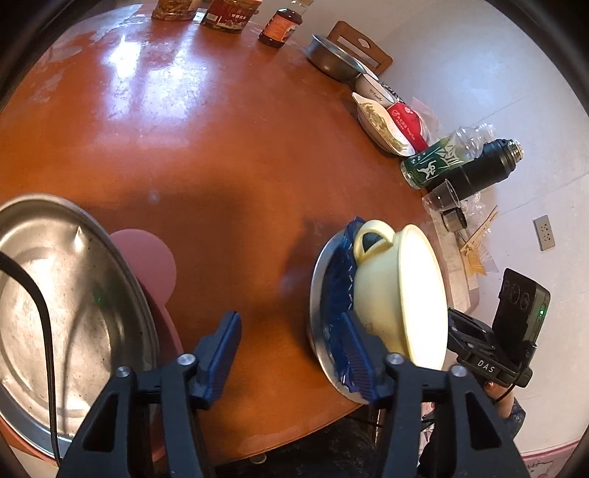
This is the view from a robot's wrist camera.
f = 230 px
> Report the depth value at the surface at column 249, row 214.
17.9 cm
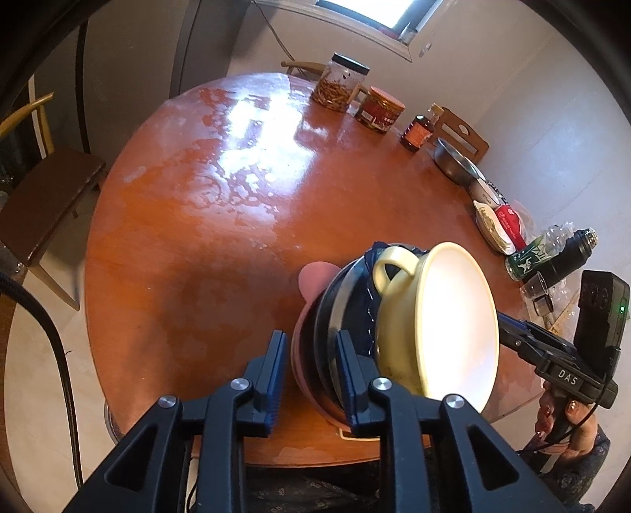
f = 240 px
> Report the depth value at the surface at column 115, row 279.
15.0 cm
